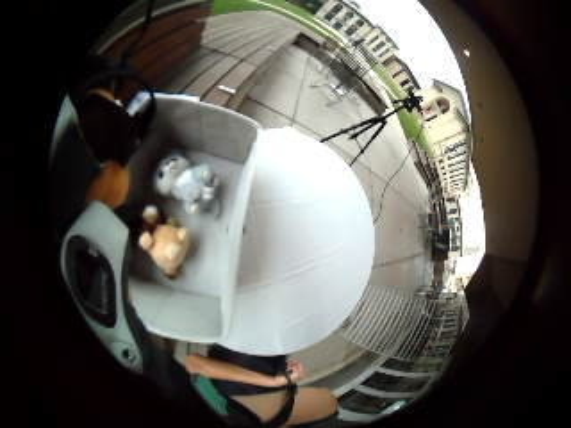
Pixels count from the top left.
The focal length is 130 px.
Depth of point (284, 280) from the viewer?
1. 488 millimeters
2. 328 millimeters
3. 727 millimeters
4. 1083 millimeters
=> 2. 328 millimeters
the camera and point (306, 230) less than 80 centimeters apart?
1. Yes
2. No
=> 1. Yes
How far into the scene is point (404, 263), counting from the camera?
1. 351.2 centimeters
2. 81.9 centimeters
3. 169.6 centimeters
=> 3. 169.6 centimeters
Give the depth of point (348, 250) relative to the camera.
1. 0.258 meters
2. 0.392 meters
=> 2. 0.392 meters
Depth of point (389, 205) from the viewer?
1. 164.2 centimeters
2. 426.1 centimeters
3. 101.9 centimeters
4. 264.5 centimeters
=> 1. 164.2 centimeters
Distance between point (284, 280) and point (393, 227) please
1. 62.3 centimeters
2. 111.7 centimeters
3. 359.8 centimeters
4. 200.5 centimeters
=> 4. 200.5 centimeters
